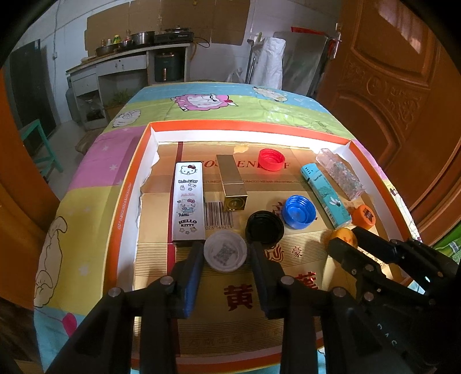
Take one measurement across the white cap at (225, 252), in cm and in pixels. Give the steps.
Real span ≈ 3.1 cm
Edges: (225, 229), (225, 272)
Span in pixels = 272 - 229 = 43 px
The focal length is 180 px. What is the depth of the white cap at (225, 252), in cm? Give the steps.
Depth = focal length · real span / span in pixels = 180 · 3.1 / 43 = 13.0 cm
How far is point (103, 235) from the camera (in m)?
0.12
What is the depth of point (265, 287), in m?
0.07
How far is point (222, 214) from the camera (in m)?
0.15
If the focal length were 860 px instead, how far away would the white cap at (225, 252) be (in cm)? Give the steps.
Depth = focal length · real span / span in pixels = 860 · 3.1 / 43 = 62.0 cm
